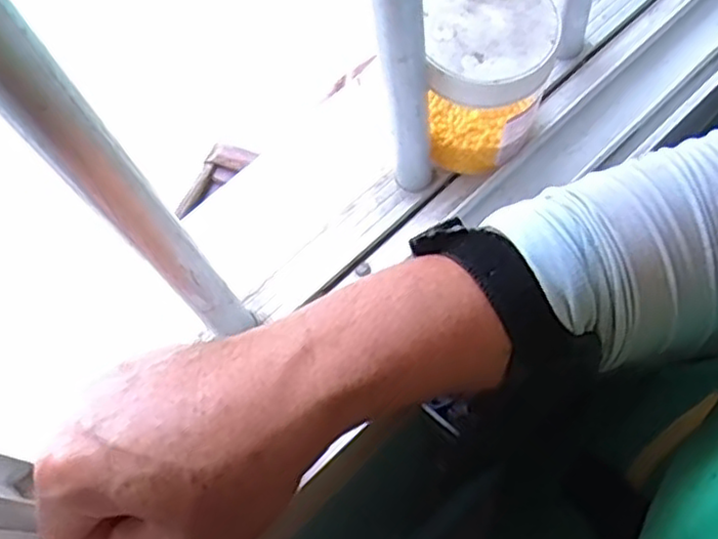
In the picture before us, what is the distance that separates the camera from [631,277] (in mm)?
239

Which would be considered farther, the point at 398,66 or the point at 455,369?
the point at 398,66

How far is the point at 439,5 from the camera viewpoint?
0.30m

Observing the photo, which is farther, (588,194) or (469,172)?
(469,172)

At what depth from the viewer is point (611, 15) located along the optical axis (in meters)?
0.39

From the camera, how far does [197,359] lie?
248 mm

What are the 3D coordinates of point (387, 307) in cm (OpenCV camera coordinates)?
(0.9, 1.2, 23.3)

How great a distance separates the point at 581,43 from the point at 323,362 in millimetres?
250

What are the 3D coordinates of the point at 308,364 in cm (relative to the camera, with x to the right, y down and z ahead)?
(-1.5, 3.0, 22.7)

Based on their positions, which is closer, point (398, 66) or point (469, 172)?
point (398, 66)

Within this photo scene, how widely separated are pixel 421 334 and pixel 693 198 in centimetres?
10.9

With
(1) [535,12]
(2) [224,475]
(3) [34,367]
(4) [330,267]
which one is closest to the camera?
(2) [224,475]

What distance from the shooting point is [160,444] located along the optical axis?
0.738ft

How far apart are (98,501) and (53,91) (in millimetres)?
126

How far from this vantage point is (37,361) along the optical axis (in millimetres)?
399

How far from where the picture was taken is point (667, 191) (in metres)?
0.25

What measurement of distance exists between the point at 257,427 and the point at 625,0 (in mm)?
319

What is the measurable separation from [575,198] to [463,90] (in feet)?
0.23

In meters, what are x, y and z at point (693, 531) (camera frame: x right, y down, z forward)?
(0.114, 0.089, 0.240)

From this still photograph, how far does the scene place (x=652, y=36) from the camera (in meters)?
0.38

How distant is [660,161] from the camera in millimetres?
257

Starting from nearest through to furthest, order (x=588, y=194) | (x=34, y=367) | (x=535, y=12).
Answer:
(x=588, y=194)
(x=535, y=12)
(x=34, y=367)
